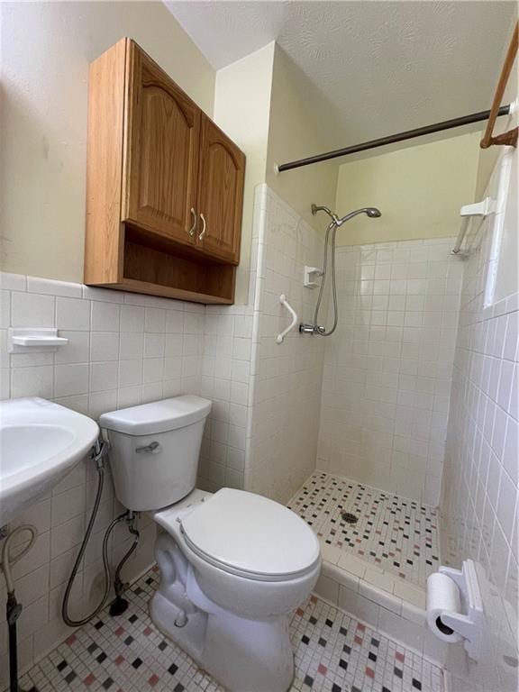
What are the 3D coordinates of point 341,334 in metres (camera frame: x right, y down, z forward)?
(0.61, -0.08, 2.13)

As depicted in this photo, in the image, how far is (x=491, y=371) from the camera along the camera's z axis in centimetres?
73

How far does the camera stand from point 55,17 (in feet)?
2.70

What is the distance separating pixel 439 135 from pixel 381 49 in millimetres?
748

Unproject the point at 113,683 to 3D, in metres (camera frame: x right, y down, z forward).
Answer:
(-0.46, 1.05, 0.89)

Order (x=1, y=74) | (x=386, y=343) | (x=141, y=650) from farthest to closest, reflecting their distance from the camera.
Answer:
(x=386, y=343)
(x=141, y=650)
(x=1, y=74)

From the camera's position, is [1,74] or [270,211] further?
[270,211]

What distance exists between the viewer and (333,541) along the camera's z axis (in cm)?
147

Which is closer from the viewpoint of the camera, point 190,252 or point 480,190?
point 190,252

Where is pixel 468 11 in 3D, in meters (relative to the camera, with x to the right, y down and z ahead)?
(0.79, -1.26, 1.07)

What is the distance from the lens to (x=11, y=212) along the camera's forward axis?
0.77 meters

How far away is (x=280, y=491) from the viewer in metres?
1.70

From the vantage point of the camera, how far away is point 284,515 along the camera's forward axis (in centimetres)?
100

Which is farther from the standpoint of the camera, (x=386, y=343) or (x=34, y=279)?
(x=386, y=343)

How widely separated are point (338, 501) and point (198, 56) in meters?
2.53

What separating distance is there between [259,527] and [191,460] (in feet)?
1.22

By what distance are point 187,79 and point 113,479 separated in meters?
1.72

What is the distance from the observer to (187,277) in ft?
4.45

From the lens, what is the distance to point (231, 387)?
4.57ft

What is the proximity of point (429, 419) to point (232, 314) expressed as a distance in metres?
1.47

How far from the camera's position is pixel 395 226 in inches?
75.6

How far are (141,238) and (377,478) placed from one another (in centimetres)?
207

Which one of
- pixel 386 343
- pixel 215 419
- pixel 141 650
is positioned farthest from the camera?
pixel 386 343
